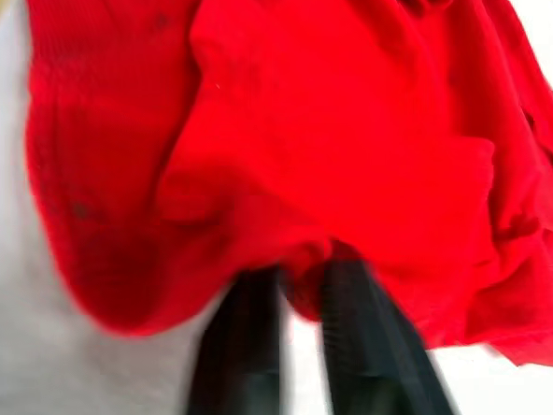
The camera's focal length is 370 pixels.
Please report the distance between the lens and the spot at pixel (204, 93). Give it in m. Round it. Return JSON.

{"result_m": 0.10}

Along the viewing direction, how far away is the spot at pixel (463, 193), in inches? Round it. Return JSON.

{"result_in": 6}

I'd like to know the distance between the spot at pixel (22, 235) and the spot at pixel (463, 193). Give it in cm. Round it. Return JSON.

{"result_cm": 15}

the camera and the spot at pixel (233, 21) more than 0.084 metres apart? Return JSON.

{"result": true}

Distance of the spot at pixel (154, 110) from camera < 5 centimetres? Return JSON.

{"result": false}

